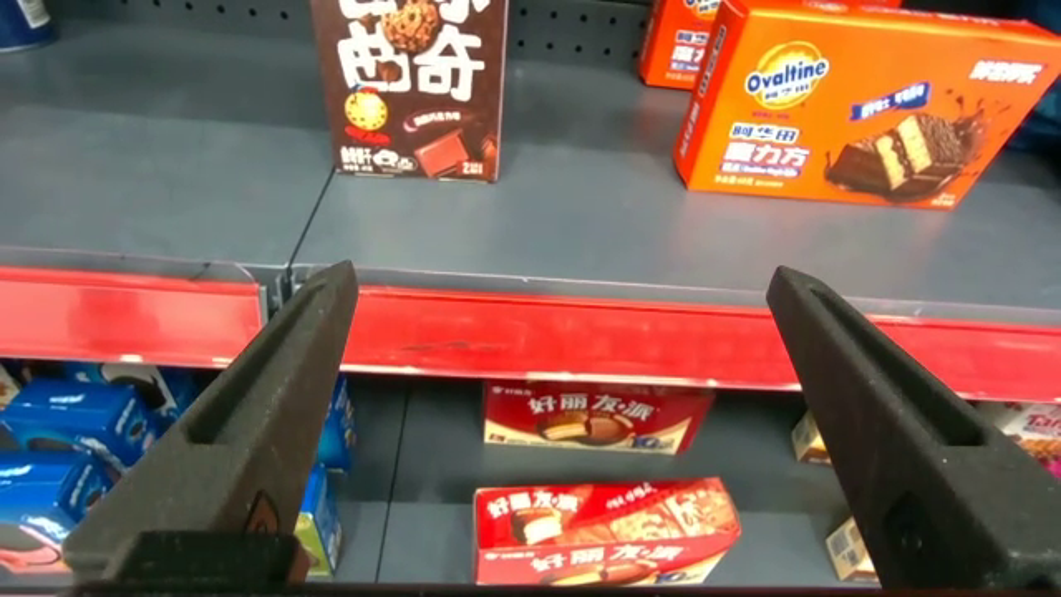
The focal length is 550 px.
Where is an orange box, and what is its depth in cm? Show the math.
Pixel: (862, 100)
Edges: (693, 92), (1025, 117)
Span in the image = √((1025 - 693)² + (117 - 92)²) = 333 px
Physical span ≈ 18.1 cm
Distance = focal length × physical span / span in the image = 550 × 18.1 / 333 = 29.9 cm
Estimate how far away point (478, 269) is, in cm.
25.4
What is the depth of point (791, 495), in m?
0.644
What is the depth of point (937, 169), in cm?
32.0
